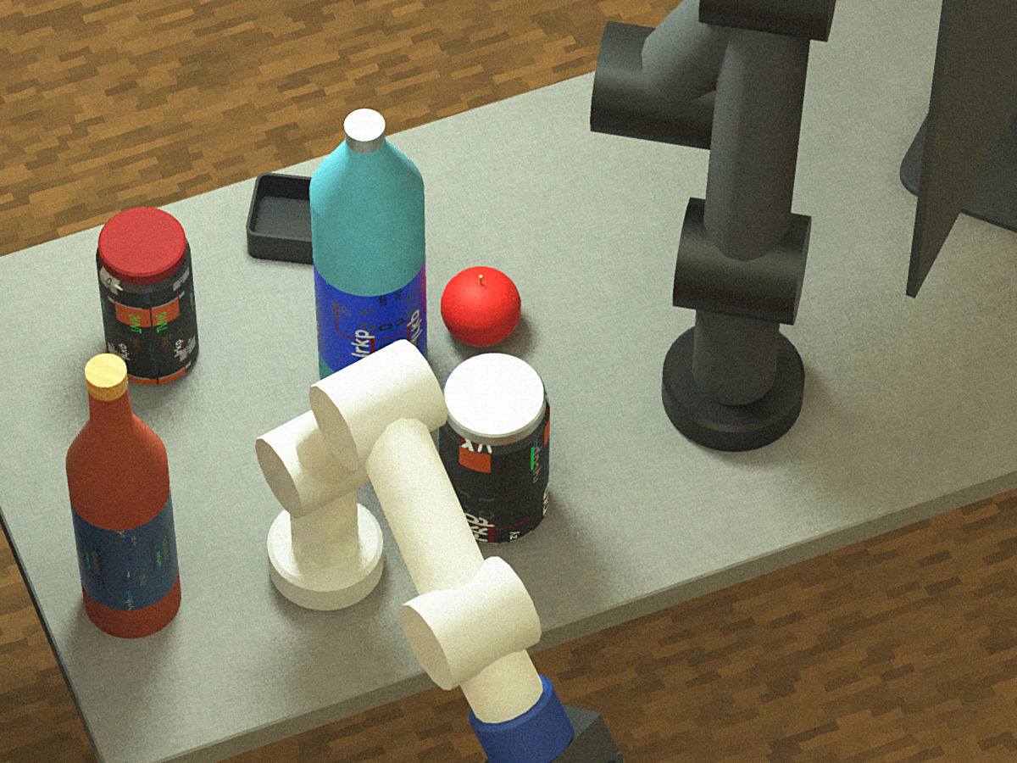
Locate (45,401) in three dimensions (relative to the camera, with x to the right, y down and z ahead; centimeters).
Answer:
(-37.2, 1.6, 359.3)

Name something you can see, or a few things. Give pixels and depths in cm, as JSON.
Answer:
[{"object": "bottle", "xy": [367, 247], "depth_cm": 341.2}]

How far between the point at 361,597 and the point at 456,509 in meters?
0.331

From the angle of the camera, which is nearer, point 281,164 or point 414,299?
point 414,299

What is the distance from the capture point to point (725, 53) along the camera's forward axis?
329.8 centimetres

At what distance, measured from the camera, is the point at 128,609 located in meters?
3.426

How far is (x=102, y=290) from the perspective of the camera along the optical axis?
11.569 ft

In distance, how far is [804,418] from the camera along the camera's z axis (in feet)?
11.763

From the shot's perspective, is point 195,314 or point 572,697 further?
point 572,697

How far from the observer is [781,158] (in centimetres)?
334.8

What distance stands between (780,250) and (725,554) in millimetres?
259

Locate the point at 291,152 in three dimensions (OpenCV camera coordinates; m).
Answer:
(-0.219, -0.232, 4.516)

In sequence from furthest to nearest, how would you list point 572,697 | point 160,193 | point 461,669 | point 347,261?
1. point 160,193
2. point 572,697
3. point 347,261
4. point 461,669

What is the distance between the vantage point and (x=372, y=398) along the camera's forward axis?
316.4cm

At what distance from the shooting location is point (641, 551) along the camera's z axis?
3510mm

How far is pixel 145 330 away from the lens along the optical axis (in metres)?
3.535

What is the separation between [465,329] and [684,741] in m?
0.672

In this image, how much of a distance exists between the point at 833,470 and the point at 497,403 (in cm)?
30.9
